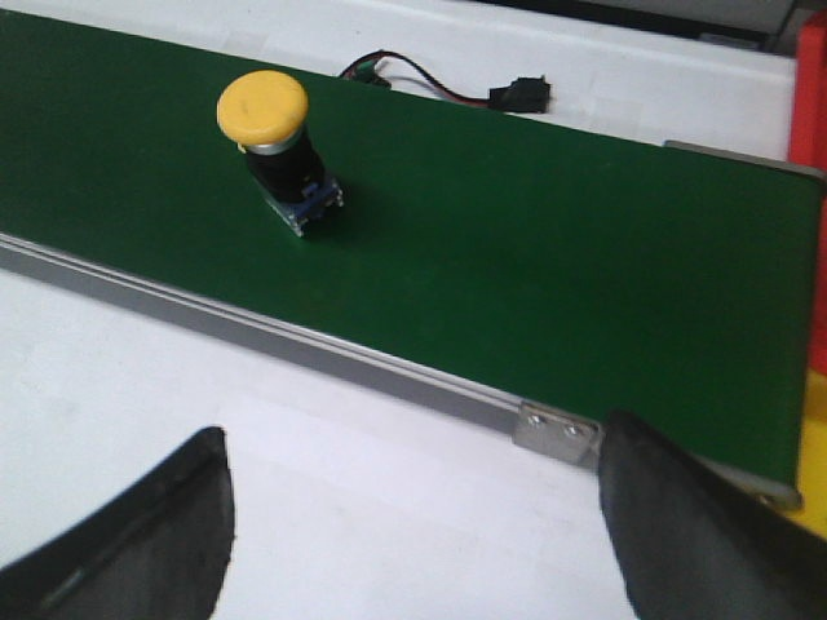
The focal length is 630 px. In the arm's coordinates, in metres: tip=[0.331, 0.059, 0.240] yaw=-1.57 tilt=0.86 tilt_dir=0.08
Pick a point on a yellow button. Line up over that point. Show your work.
Yellow button: pixel (262, 109)
Going straight down, the gripper lands at: (468, 579)
Error right in the picture ~ -0.064 m
Error up in the picture ~ 0.153 m
Picture right, in the arm's axes = (cos(yaw), sin(yaw)) = (cos(-1.57), sin(-1.57)) = (0.001, -1.000)
Picture up, in the arm's axes = (-sin(yaw), cos(yaw)) = (1.000, 0.001)
Move = error right * picture right + error up * picture up = -0.064 * (0.001, -1.000) + 0.153 * (1.000, 0.001) = (0.153, 0.064) m
Target = tip + move = (0.331, 0.059) + (0.153, 0.064) = (0.484, 0.123) m
Distance to move = sqrt(0.153**2 + 0.064**2) = 0.166 m
Lined up before moving (within 0.02 m)? 0.166 >= 0.02, so no
